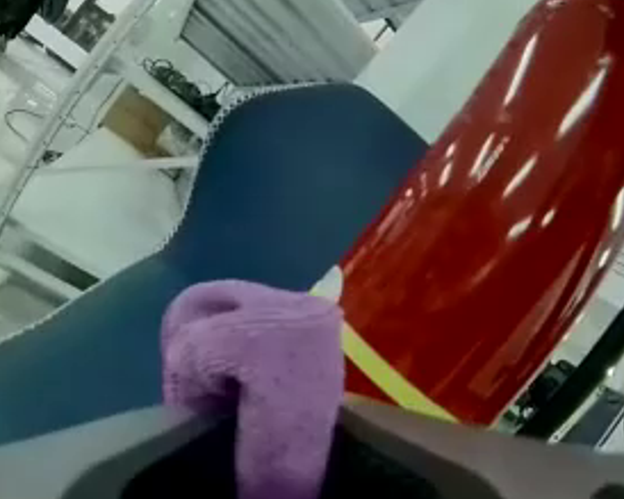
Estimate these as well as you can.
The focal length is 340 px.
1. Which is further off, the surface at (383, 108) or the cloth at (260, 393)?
The surface at (383, 108)
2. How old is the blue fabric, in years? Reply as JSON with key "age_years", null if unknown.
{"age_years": null}
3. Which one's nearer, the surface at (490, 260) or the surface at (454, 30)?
The surface at (490, 260)
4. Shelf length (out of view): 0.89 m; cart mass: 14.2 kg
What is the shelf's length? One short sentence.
The shelf's length is given as 0.89 m.
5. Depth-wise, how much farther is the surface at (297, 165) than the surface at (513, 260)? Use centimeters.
29.2 cm
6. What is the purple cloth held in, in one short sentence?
The purple cloth is held between the gripper's fingers.
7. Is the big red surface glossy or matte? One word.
Glossy
